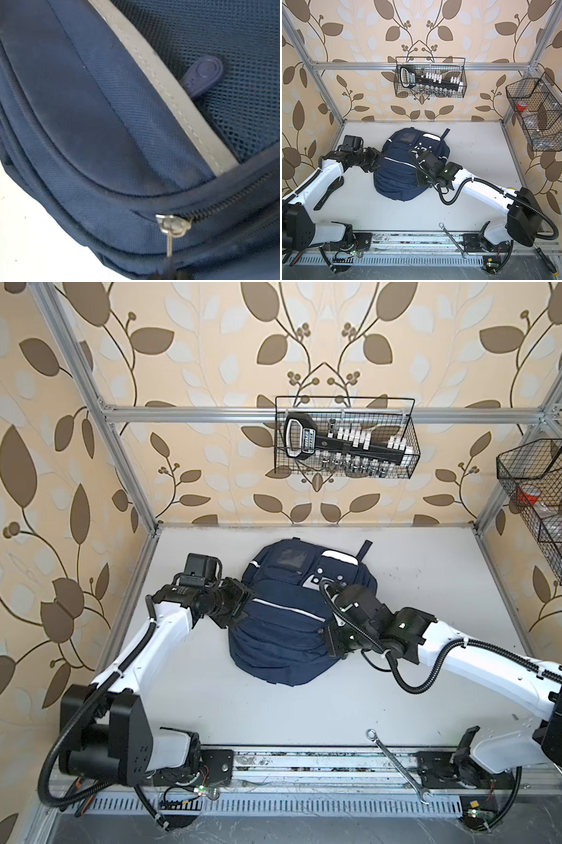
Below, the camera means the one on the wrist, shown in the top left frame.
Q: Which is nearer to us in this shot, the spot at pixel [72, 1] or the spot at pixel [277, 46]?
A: the spot at pixel [277, 46]
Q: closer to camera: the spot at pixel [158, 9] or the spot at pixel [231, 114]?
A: the spot at pixel [231, 114]
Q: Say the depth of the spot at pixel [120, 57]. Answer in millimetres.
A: 128 millimeters
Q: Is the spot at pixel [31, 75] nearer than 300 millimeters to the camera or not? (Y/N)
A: Y
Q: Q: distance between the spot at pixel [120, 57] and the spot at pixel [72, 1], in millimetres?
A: 54 millimeters
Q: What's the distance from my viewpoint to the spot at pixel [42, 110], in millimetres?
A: 136 millimeters
